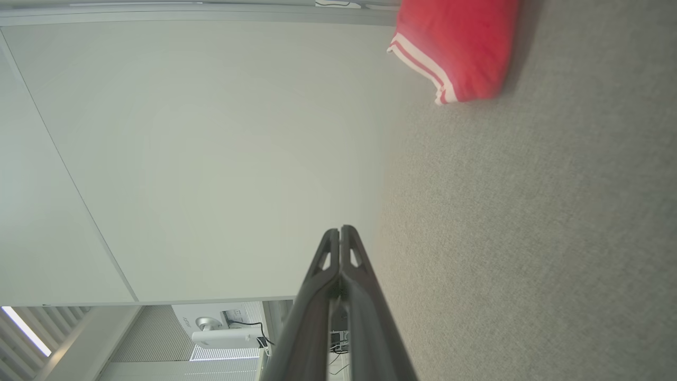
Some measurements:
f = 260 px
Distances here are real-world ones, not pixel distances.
The straight-line distance between pixel <162, 187> and pixel <458, 268> is 75.1 centimetres.
The straight-line distance between pixel <524, 150> and pixel <468, 332> is 15.3 centimetres.
The straight-line distance between pixel <445, 147> and pixel <556, 155> is 10.6 centimetres.
In this image, the depth of pixel <432, 74> is roughly 19.7 centimetres.
The estimated depth of pixel <445, 147> from the camera is 24.0 centimetres.
Pixel <162, 187> appears at a camera distance of 69.7 centimetres.
In terms of distance to the camera, between pixel <556, 155> and pixel <468, 332> the larger belongs to pixel <468, 332>.
In this image, the depth of pixel <524, 150> is roughly 15.6 centimetres.
